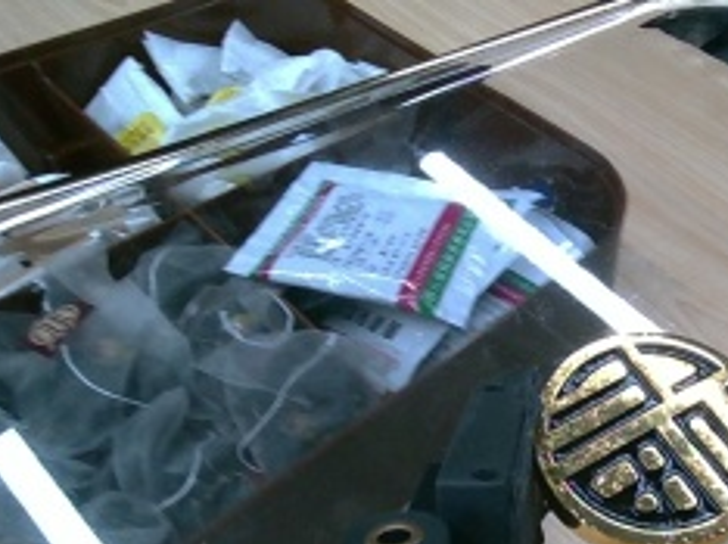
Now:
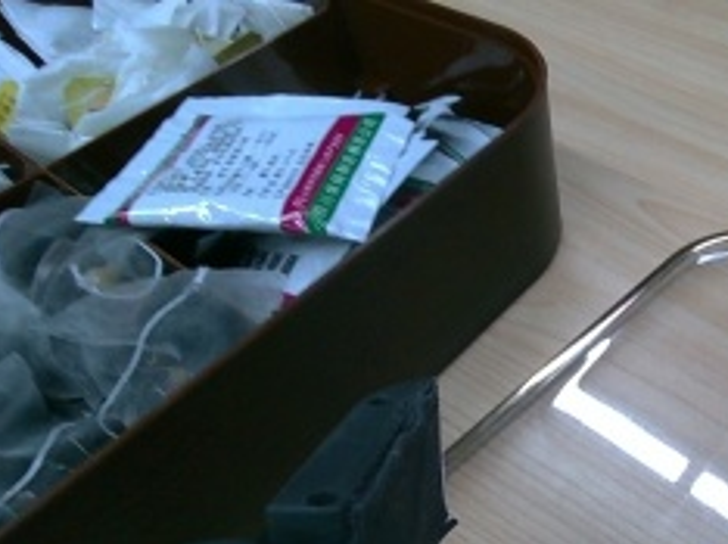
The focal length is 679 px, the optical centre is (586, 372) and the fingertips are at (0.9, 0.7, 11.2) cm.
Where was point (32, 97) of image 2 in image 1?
[178, 139]
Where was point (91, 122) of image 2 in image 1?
[229, 171]
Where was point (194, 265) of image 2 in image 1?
[323, 328]
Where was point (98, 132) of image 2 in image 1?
[234, 182]
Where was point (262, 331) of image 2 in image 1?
[392, 398]
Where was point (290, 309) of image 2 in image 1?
[412, 387]
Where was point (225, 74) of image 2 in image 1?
[346, 144]
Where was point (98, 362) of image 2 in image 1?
[237, 399]
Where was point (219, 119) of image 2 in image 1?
[343, 190]
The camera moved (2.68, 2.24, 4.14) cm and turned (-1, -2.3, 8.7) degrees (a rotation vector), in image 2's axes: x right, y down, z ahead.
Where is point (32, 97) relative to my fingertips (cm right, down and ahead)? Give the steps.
In image 1: (178, 139)
Lens distortion: small
With the camera's turn undone = (178, 139) rotated by (1, 2.3, -8.7) degrees = (182, 193)
Parallax in x = 182 - 32 = 150 px
Pixels from centre = 182 - 586 = -404 px
Depth = (focal length * move right - pixels from centre * move ahead) / parallax = (679 * 2.68 - (-404) * 4.14) / 150 = (1819.72 - (-1672.56)) / 150 = 3492.28 / 150 = 23.3 cm
Right of the camera ~ -19.2 cm
Down from the camera ~ -9.5 cm
From the fingertips = (right, down, depth) - fingertips = (-19.2, -9.5, 23.3) - (0.9, 0.7, 11.2) = (-20.1, -10.2, 12.1) cm
Between the fingers? no
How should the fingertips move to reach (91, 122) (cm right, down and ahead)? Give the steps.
In image 1: (229, 171)
Lens distortion: small
With the camera's turn undone = (229, 171) rotated by (1, 2.3, -8.7) degrees = (235, 216)
Parallax in x = 235 - 91 = 144 px
Pixels from centre = 235 - 586 = -351 px
Depth = (focal length * move right - pixels from centre * move ahead) / parallax = (679 * 2.68 - (-351) * 4.14) / 144 = (1819.72 - (-1453.14)) / 144 = 3272.86 / 144 = 22.7 cm
Right of the camera ~ -16.7 cm
Down from the camera ~ -8.5 cm
From the fingertips = (right, down, depth) - fingertips = (-16.7, -8.5, 22.7) - (0.9, 0.7, 11.2) = (-17.6, -9.2, 11.5) cm
Between the fingers? no
